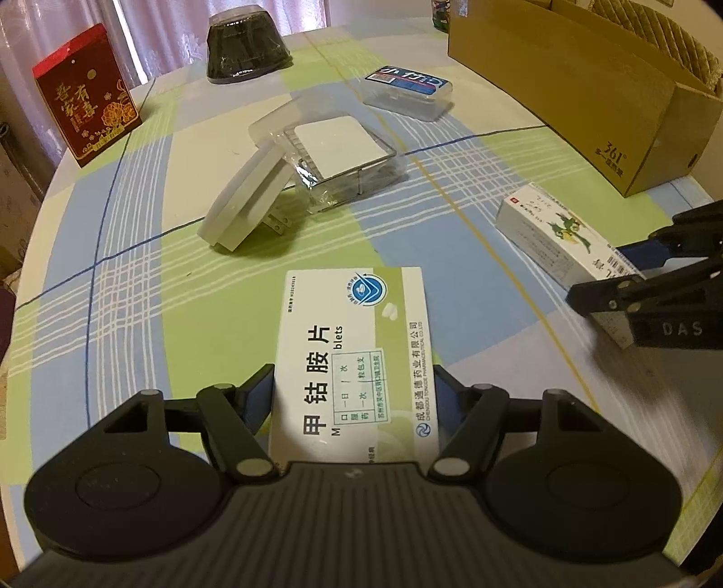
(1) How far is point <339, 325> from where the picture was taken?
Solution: 6.0 inches
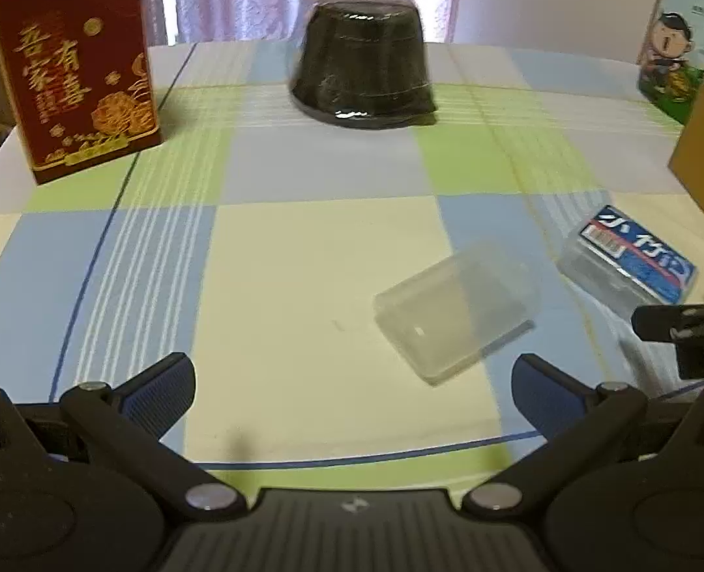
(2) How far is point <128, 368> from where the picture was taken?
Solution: 8.8 inches
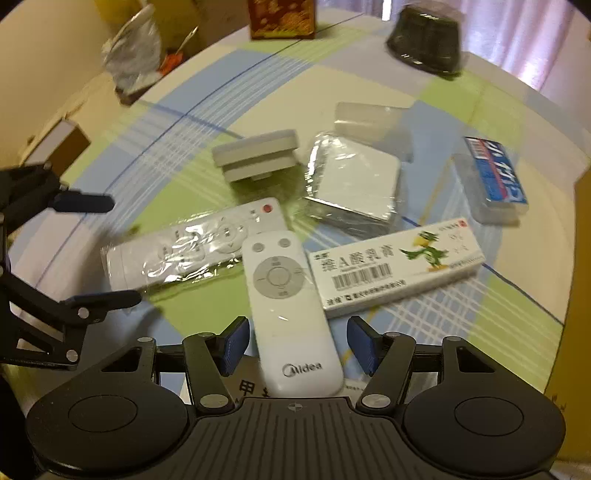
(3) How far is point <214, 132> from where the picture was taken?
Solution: 10.4 inches
